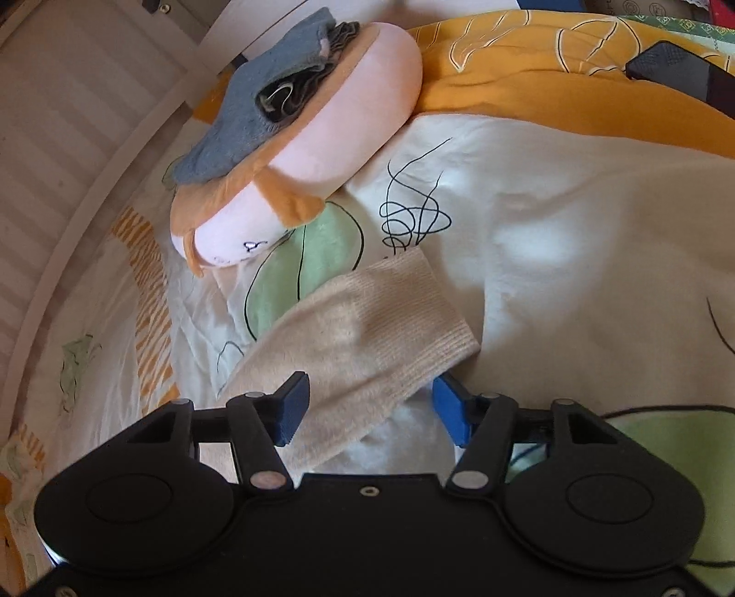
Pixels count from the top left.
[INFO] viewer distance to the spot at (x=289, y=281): 24.1 cm.
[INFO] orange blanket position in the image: (x=551, y=83)
